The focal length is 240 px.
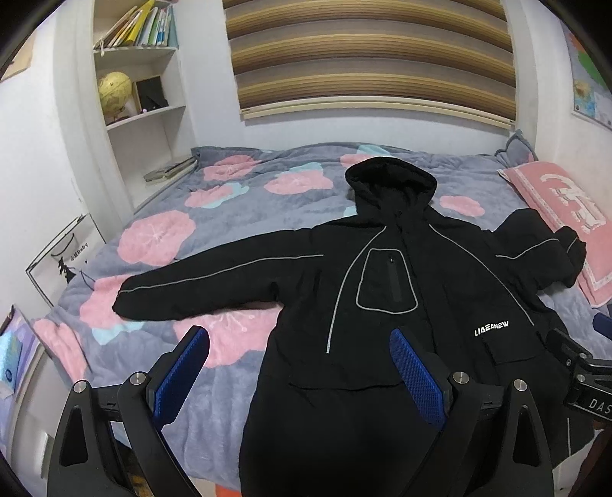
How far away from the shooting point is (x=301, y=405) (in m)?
0.237

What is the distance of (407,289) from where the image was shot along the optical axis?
1.245ft

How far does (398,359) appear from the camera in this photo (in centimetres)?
10.0

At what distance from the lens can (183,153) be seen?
113.1 centimetres

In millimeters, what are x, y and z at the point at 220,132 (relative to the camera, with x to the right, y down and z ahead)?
(-412, -666, 1045)

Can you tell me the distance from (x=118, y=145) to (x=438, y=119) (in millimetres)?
1467

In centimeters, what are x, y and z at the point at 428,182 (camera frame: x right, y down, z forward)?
(37.2, -22.4, 58.3)

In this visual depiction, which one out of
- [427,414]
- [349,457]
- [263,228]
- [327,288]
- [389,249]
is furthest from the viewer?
[263,228]

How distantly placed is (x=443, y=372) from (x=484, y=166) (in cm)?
112.4

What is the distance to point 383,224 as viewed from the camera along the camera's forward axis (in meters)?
0.531

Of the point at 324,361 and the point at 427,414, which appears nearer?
the point at 427,414

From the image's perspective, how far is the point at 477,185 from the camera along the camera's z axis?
674 mm

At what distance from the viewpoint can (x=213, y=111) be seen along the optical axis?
96.6cm

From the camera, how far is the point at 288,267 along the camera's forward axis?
0.424m

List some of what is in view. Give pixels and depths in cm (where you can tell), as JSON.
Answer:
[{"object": "pink pillow", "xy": [562, 214]}, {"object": "hood", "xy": [390, 176], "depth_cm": 63.9}, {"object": "black hooded jacket", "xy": [386, 306], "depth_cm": 35.7}, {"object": "bed", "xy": [165, 237], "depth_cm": 62.9}]

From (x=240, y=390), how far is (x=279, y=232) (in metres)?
0.371

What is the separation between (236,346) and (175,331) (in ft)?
0.402

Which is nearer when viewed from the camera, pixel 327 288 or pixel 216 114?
pixel 327 288
